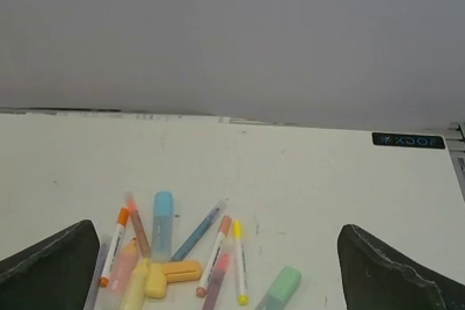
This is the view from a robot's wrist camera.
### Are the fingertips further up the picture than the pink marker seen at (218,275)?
yes

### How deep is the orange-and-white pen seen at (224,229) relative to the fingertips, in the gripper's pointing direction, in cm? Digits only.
24.8

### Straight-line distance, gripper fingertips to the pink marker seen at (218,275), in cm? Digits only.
40.3

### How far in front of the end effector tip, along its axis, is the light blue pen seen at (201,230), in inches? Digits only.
9.7

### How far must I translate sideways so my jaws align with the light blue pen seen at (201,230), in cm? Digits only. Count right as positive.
-4.0

